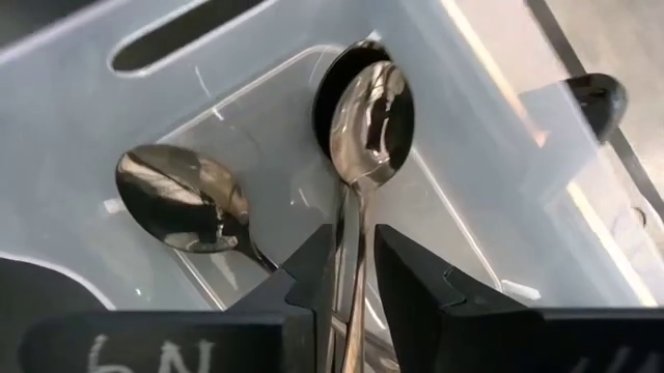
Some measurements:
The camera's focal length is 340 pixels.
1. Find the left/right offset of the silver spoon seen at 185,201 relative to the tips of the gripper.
2.7 in to the left
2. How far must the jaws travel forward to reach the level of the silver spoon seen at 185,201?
1.0 in
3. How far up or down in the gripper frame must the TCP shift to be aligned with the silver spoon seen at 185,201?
0.1 in up
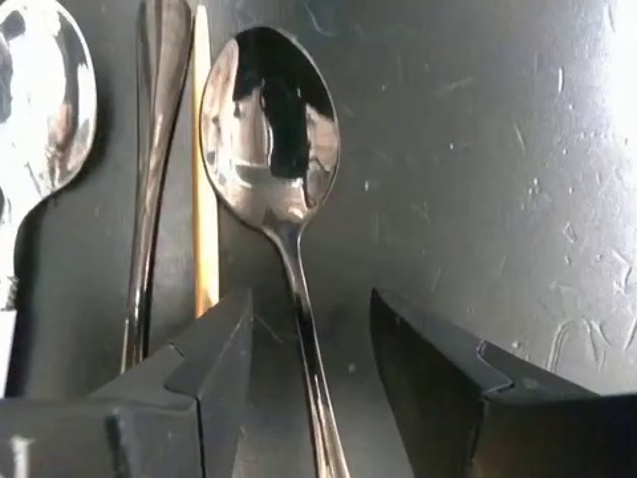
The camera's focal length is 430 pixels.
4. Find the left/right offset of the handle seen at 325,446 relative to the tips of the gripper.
0.1 in to the right
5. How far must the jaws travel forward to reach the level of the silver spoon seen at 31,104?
0.8 in
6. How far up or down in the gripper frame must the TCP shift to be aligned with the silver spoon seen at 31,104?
1.9 in up
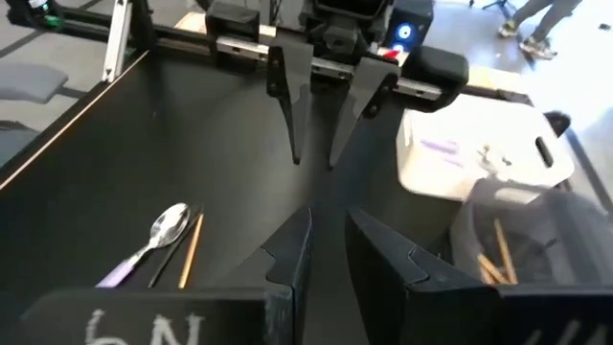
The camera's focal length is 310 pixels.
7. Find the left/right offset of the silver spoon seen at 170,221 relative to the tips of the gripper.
6.5 in to the left
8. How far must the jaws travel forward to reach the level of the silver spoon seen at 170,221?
8.5 in
